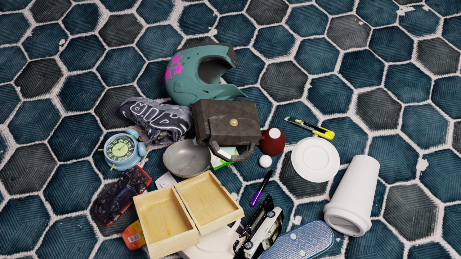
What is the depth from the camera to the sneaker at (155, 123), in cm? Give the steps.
Edges: (119, 108), (192, 125)
Physical span parallel to the image plane ≈ 23.6 cm
Apparent span = √((192 − 119)² + (125 − 108)²) = 75 px
Focal length ≈ 330 px
Distance from the camera = focal length × physical span / apparent span = 330 × 23.6 / 75 = 103.8 cm
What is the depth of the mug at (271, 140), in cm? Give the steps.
Edges: (271, 127), (271, 156)
Physical span parallel to the image plane ≈ 9.2 cm
Apparent span = 156 − 127 = 29 px
Distance from the camera = focal length × physical span / apparent span = 330 × 9.2 / 29 = 104.7 cm
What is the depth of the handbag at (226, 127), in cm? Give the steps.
Edges: (194, 129), (260, 129)
Physical span parallel to the image plane ≈ 19.4 cm
Apparent span = 260 − 194 = 66 px
Distance from the camera = focal length × physical span / apparent span = 330 × 19.4 / 66 = 97.0 cm
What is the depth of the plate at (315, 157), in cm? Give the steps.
Edges: (290, 159), (339, 159)
Physical span parallel to the image plane ≈ 15.7 cm
Apparent span = 339 − 290 = 49 px
Distance from the camera = focal length × physical span / apparent span = 330 × 15.7 / 49 = 105.7 cm
